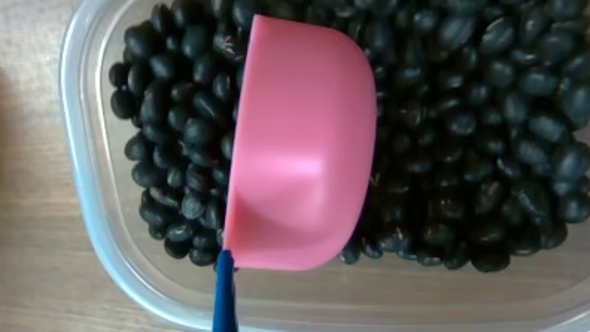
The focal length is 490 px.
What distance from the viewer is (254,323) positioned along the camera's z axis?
0.145 meters

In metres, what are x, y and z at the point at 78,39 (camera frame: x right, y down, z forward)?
(-0.064, -0.038, 0.138)

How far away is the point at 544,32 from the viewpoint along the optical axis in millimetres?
140

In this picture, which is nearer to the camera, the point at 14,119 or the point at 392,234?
the point at 392,234

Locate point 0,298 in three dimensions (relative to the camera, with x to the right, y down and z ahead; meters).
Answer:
(-0.178, 0.080, 0.267)

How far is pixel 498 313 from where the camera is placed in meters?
0.200

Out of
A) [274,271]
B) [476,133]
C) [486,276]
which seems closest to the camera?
[476,133]

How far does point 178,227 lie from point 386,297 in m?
0.098

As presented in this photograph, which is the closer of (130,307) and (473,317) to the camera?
(473,317)

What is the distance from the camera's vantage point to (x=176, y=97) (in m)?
0.152

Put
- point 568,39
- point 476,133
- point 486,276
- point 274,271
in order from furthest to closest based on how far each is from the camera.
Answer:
1. point 274,271
2. point 486,276
3. point 476,133
4. point 568,39

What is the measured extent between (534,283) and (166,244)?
139 millimetres

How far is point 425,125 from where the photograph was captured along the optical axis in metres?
0.167

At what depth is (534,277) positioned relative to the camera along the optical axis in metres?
0.193

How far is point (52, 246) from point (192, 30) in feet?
0.548

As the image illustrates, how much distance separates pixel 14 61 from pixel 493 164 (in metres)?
0.223

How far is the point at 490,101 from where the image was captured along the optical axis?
15.7 cm

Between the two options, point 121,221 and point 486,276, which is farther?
point 486,276

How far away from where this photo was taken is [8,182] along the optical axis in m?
0.248

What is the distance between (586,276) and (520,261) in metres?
0.022

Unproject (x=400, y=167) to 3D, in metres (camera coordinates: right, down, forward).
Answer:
(0.035, 0.001, 0.170)

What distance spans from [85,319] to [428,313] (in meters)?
0.180

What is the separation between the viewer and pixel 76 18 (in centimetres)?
13.6
